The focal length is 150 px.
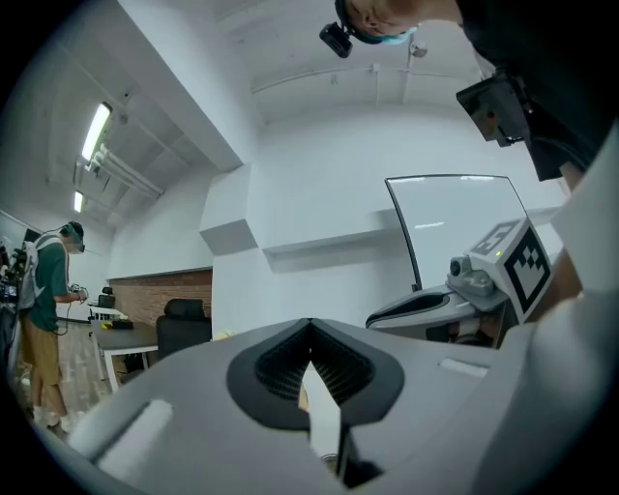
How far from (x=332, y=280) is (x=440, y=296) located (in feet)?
2.777

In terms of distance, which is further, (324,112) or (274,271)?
(324,112)

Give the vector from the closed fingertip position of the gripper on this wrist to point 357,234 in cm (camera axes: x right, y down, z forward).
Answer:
(28.7, -14.5, 75.8)

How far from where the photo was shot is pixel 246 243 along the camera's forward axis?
0.923m

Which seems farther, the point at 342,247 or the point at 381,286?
the point at 342,247

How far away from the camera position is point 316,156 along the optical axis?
1.112 metres

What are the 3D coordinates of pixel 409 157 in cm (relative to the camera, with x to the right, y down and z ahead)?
(81.3, -74.9, 93.7)

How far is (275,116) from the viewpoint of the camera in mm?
1418

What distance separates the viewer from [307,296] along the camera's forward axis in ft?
3.159

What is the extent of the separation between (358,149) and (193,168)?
223.2cm

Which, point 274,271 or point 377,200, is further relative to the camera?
point 274,271

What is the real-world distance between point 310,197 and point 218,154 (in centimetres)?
77.5

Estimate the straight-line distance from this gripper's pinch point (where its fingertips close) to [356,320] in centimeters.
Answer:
89.0

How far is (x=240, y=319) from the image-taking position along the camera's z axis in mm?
815

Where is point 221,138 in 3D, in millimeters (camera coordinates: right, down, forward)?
(-592, -750, 766)

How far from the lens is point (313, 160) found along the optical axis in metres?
1.104

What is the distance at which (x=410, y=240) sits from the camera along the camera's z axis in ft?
2.064

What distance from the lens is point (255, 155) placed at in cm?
121.2

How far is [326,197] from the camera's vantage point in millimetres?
966

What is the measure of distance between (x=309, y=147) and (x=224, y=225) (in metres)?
0.992

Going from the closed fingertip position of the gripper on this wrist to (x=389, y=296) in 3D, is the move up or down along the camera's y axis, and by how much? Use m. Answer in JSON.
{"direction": "down", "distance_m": 0.245}

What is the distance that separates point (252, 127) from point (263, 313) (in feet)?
5.516

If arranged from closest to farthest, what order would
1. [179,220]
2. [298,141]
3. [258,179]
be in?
[258,179] → [298,141] → [179,220]

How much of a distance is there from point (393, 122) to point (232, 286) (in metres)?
2.078

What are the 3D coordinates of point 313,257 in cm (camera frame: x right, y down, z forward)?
(3.5, 5.7, 102.8)

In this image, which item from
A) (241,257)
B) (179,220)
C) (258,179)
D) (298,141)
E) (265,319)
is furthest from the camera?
(179,220)

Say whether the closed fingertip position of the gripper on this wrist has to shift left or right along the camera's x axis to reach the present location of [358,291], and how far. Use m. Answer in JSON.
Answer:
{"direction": "right", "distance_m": 0.309}
